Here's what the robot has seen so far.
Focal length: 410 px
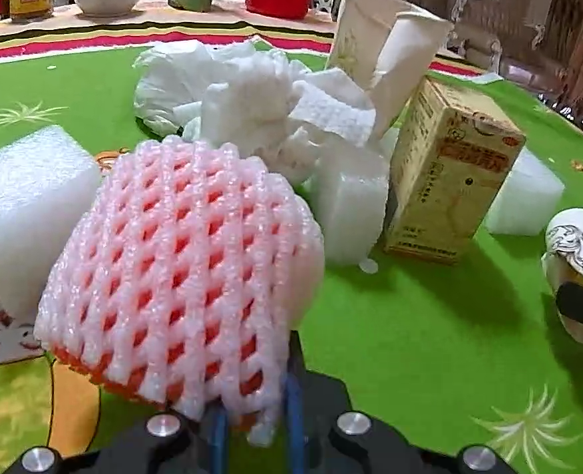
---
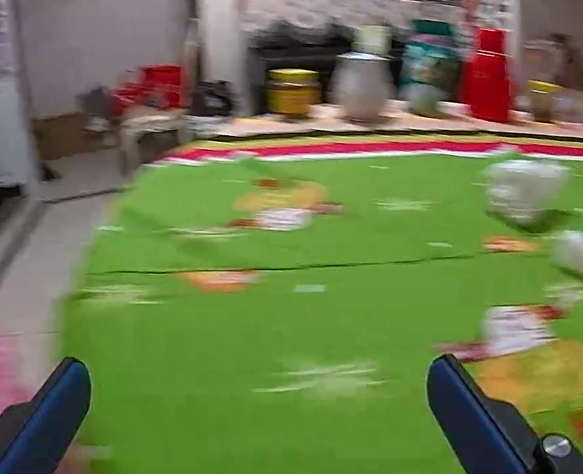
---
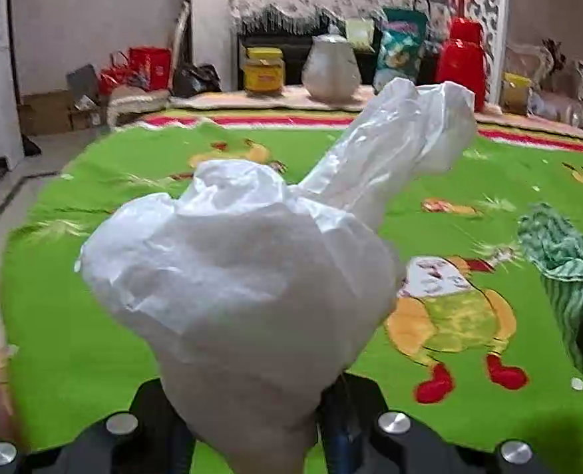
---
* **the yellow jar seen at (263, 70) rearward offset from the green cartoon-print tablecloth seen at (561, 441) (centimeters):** 69.4
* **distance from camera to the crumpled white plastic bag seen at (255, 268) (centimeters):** 7.4
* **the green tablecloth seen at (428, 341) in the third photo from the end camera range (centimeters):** 19.5
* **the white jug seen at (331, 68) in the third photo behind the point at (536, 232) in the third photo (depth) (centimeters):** 65.3
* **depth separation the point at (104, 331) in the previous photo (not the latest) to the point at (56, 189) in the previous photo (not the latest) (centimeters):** 249.8
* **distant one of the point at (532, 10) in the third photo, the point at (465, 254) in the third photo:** point at (532, 10) in the third photo
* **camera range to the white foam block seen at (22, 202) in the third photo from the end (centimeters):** 13.4
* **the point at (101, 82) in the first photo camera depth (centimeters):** 36.5
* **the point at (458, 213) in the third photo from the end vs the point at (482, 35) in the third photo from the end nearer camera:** point at (458, 213) in the third photo from the end
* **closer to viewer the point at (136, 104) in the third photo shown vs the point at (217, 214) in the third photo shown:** point at (217, 214) in the third photo shown
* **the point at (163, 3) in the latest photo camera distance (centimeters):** 326.5
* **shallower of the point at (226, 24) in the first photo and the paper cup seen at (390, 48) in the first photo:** paper cup seen at (390, 48) in the first photo
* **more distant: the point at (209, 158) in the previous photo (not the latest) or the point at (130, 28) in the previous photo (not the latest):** point at (130, 28) in the previous photo (not the latest)
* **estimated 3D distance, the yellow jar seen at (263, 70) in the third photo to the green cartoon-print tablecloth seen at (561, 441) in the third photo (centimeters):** 86.6
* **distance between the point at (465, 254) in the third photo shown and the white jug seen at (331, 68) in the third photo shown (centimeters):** 62.1
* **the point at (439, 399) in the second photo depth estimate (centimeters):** 10.3
